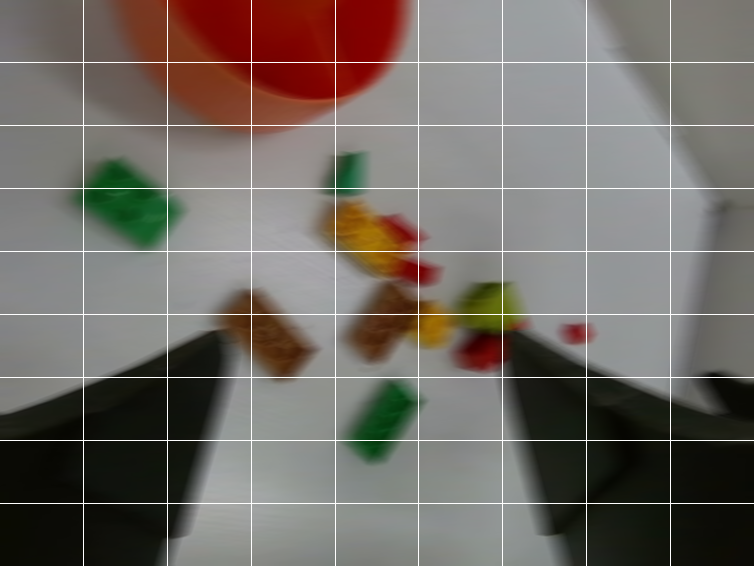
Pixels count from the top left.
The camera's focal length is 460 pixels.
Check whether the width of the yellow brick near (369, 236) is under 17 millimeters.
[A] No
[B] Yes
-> A
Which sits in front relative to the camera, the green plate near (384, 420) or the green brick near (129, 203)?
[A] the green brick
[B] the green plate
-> A
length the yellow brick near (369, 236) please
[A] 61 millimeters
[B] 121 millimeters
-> A
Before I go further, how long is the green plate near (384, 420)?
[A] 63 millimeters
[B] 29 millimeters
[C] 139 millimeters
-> A
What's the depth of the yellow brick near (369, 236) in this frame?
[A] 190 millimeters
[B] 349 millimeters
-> B
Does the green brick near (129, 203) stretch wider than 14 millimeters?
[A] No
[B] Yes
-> B
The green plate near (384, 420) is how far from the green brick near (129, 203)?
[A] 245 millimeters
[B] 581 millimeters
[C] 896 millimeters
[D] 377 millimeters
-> A
